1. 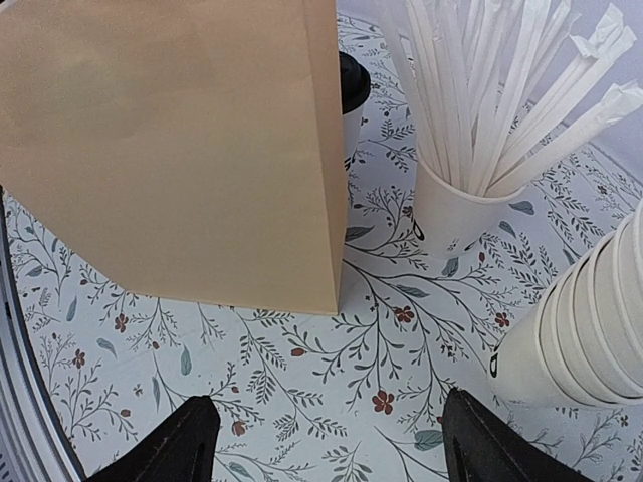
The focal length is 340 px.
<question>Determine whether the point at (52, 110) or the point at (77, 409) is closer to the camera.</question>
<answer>point at (52, 110)</answer>
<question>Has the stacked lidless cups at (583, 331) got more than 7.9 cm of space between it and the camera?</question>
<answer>yes</answer>
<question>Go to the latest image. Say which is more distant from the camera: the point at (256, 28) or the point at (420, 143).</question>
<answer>point at (420, 143)</answer>
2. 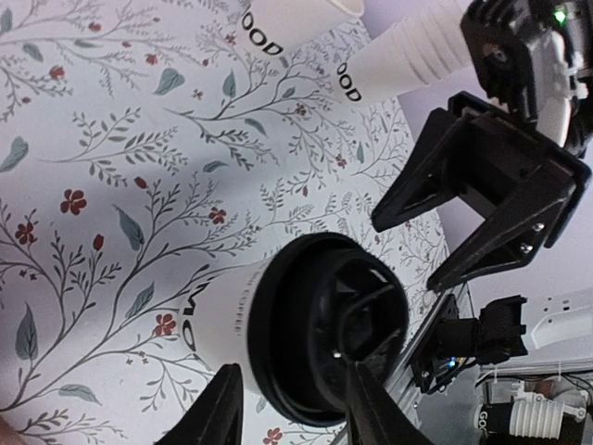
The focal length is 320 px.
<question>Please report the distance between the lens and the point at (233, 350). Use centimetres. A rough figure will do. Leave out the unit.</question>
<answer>12</answer>
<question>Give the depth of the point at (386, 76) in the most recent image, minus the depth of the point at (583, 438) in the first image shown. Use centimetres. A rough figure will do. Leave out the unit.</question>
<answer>12</answer>
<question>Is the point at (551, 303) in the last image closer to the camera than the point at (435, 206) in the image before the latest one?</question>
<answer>no</answer>
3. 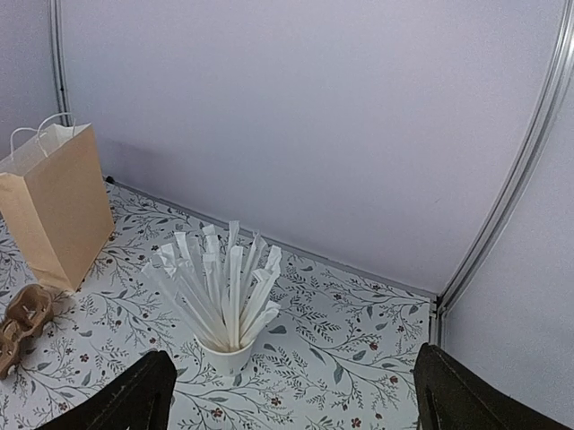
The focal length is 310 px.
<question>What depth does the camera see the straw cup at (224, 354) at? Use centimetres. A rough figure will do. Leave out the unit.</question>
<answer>35</answer>
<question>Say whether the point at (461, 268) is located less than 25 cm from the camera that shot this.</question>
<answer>no</answer>
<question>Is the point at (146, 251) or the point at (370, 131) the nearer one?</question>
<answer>point at (370, 131)</answer>
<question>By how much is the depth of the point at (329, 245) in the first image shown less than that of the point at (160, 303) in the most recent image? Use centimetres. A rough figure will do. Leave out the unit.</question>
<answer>34</answer>
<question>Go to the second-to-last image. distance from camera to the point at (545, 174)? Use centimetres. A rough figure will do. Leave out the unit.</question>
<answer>12</answer>
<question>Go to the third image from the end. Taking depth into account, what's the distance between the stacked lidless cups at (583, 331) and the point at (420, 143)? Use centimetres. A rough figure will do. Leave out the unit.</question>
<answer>15</answer>
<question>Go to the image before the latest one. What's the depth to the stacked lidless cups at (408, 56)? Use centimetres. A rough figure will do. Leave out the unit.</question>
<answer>30</answer>
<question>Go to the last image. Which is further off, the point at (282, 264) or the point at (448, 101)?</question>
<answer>point at (282, 264)</answer>
